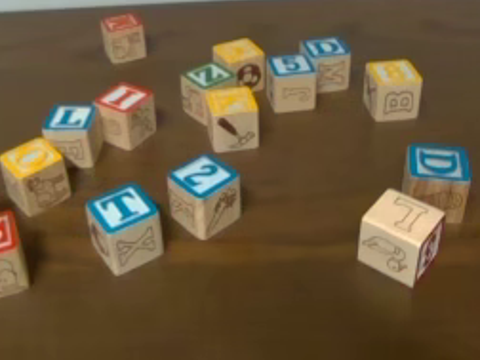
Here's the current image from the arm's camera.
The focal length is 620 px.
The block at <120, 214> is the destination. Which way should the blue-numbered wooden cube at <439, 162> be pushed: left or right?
Left
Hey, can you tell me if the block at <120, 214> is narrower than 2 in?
Yep
